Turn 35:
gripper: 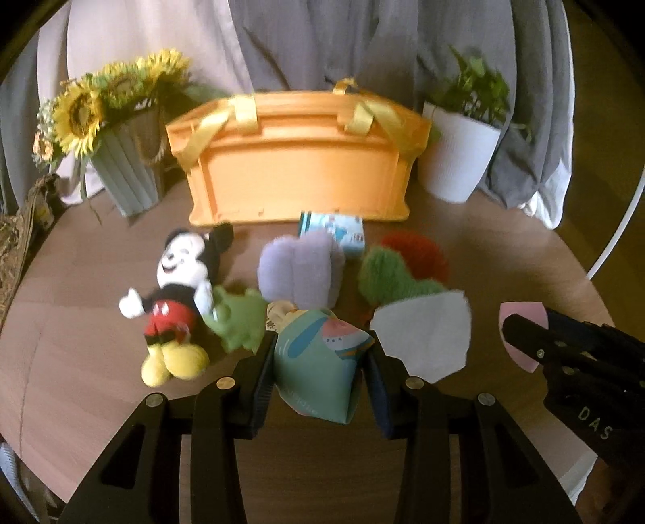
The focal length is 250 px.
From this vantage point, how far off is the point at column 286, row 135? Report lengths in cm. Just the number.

21.8

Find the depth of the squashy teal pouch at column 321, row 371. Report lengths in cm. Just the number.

9.1

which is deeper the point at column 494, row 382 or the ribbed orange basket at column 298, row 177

ribbed orange basket at column 298, row 177

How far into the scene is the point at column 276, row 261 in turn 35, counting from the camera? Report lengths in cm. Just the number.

18.0

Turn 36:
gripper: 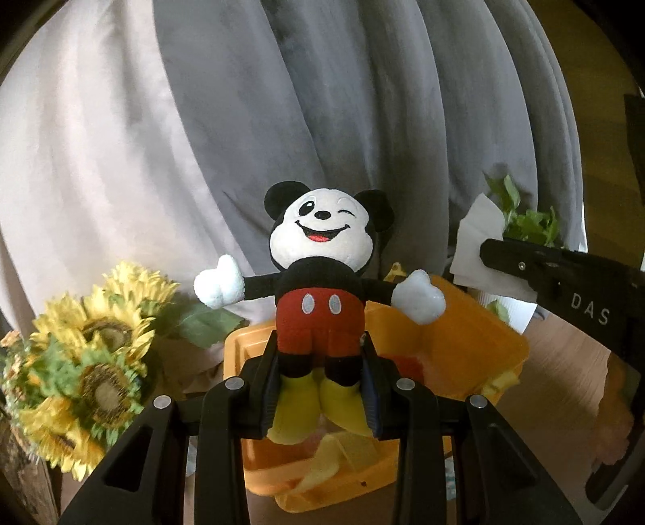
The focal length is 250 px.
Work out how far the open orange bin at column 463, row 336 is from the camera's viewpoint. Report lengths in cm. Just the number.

26.3

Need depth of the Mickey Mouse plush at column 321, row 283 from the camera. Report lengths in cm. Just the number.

10.2

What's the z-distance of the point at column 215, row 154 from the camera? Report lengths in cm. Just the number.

26.9

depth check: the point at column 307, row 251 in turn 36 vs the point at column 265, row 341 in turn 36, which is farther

point at column 265, row 341 in turn 36

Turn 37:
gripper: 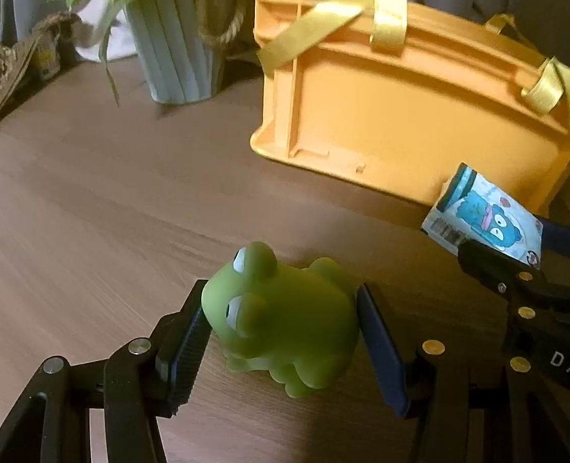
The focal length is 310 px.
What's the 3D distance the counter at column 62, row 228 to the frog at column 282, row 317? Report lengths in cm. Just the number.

21.5

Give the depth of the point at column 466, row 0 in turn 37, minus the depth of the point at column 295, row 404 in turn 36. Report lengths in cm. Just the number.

17.6

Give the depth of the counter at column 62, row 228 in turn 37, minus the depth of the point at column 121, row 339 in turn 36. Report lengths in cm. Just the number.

5.0

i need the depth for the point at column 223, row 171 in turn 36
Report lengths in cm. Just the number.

28.1

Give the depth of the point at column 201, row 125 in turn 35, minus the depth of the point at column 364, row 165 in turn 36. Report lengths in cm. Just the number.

-11.6

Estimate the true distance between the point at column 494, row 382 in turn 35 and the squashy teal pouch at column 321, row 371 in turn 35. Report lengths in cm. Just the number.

19.1

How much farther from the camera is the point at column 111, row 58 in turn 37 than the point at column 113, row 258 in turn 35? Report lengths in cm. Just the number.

20.2

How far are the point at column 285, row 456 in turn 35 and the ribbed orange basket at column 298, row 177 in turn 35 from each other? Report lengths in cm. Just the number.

26.7

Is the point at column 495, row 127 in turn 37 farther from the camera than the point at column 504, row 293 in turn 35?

Nope.

